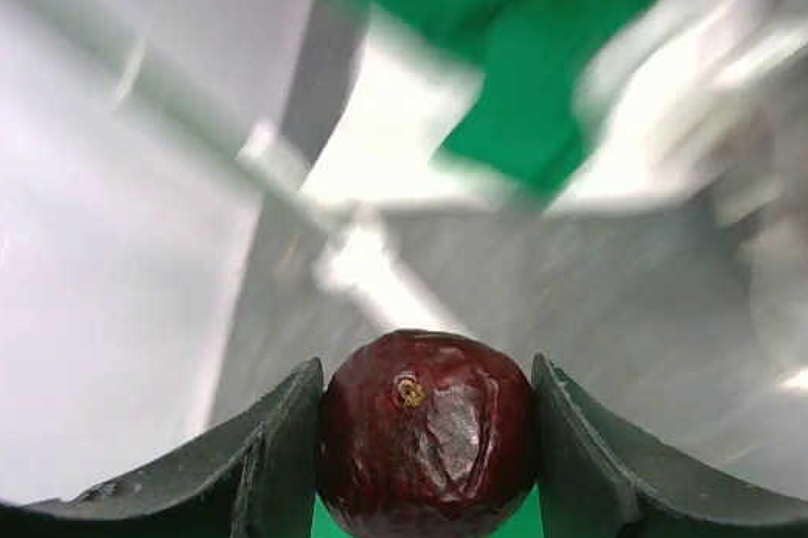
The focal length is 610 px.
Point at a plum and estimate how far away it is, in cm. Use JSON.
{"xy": [424, 428], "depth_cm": 11.8}
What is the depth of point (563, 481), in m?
0.115
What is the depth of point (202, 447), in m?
0.091
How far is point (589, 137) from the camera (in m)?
0.446
